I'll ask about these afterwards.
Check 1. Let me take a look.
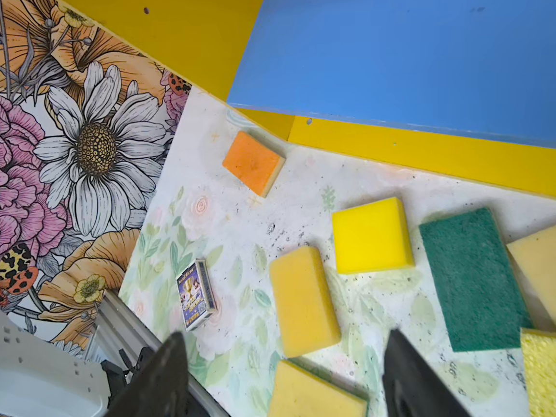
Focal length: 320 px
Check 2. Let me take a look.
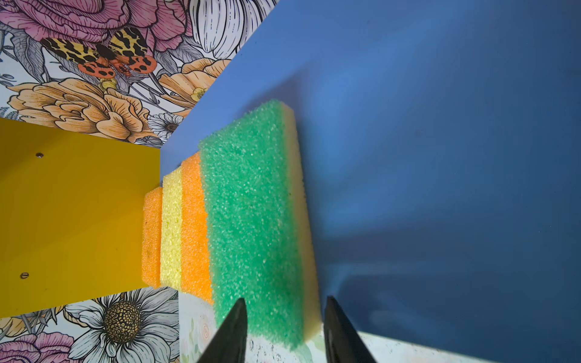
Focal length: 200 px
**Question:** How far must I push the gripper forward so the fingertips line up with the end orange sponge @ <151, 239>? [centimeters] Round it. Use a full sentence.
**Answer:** Along the tool axis, the end orange sponge @ <151, 239> sits beyond the tool tip by 15 centimetres.

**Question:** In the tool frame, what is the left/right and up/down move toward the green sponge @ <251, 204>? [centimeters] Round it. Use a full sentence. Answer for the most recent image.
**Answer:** The sideways and vertical offset from the gripper's axis to the green sponge @ <251, 204> is 2 centimetres left and 3 centimetres up.

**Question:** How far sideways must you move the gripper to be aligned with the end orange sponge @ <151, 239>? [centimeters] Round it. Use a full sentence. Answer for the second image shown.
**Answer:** The lateral shift required before the jaws line up with the end orange sponge @ <151, 239> is 17 centimetres left.

